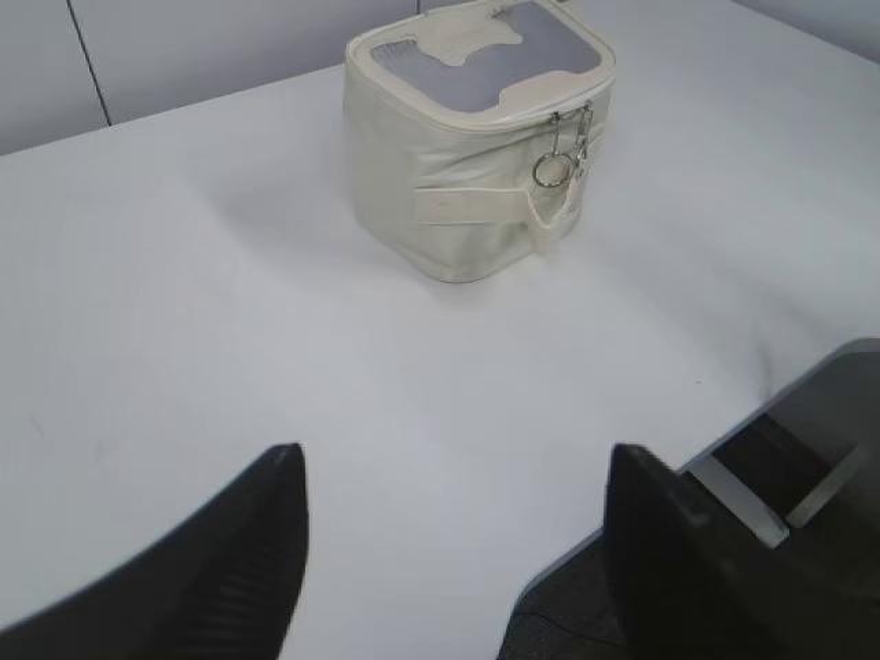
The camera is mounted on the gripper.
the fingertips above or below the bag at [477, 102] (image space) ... Below
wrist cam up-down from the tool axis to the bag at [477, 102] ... 3.9 centimetres up
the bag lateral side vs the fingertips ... Right
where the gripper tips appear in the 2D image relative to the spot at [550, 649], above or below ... Above
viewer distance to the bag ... 43.6 centimetres
